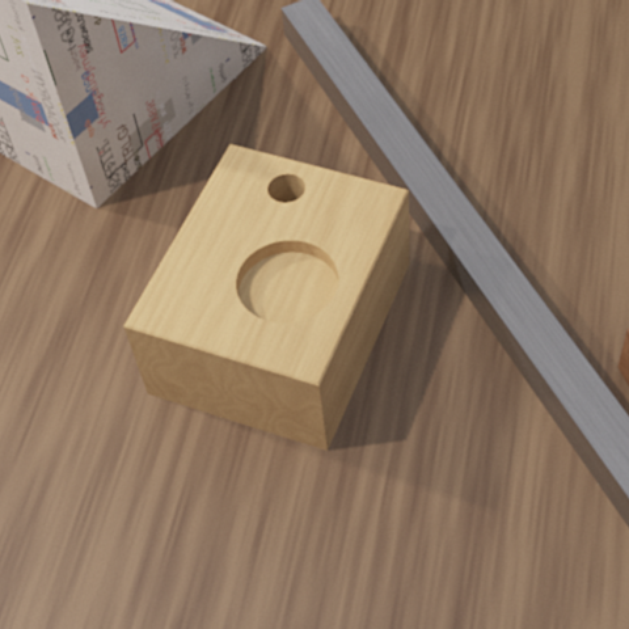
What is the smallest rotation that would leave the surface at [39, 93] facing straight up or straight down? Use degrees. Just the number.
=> 90
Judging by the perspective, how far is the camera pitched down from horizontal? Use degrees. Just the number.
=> 55
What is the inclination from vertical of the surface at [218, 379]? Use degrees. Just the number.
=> 0
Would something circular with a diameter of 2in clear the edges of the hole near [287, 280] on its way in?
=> No.
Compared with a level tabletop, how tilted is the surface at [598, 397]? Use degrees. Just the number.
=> 0
